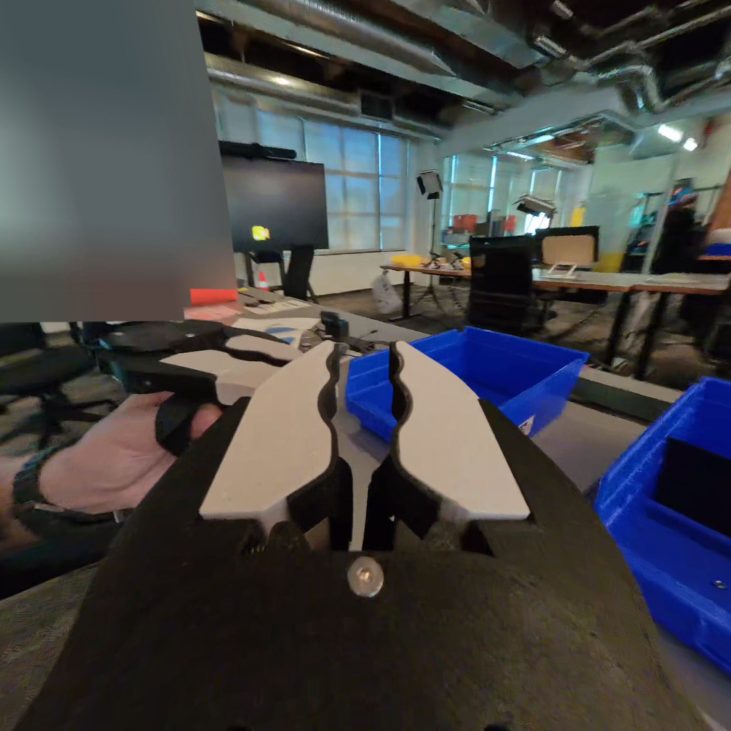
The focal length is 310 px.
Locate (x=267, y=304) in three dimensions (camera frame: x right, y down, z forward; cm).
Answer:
(-51.0, -31.7, 160.2)

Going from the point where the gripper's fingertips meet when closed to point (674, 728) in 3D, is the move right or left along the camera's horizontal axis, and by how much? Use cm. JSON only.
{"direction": "right", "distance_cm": 3.9}

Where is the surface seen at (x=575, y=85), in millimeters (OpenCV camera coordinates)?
(2754, -3684, 4029)

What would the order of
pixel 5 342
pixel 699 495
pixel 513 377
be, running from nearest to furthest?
pixel 699 495
pixel 513 377
pixel 5 342

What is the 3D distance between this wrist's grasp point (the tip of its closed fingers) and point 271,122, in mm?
5732

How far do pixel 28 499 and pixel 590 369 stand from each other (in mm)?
821

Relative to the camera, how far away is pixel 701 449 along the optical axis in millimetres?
277

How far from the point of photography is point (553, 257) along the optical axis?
2.436 m

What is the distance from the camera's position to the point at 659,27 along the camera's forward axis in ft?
11.001

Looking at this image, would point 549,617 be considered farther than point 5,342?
No

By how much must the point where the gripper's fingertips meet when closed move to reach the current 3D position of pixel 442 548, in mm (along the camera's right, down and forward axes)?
(14, 42, -88)

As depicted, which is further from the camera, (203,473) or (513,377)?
(513,377)

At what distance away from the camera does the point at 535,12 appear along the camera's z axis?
3.159 meters

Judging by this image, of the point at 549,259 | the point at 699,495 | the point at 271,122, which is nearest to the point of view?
the point at 699,495

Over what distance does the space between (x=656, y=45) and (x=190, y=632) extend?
6.265 m

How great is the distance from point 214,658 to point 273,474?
3.3 cm

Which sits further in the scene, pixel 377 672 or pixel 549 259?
pixel 549 259

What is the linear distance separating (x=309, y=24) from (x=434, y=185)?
184.5cm

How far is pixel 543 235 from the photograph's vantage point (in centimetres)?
236.9

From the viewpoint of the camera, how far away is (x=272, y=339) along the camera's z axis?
0.213 meters

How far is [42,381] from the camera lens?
1.390m

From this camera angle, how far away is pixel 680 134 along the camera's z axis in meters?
4.525

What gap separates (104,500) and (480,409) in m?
0.249

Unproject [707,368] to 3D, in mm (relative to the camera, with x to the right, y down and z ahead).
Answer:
(2609, 22, 2339)

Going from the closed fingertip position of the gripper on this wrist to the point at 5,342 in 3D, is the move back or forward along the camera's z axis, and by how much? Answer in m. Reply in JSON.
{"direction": "forward", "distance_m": 1.418}

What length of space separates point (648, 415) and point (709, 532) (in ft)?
0.781

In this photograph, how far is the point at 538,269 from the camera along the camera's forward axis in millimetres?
2689
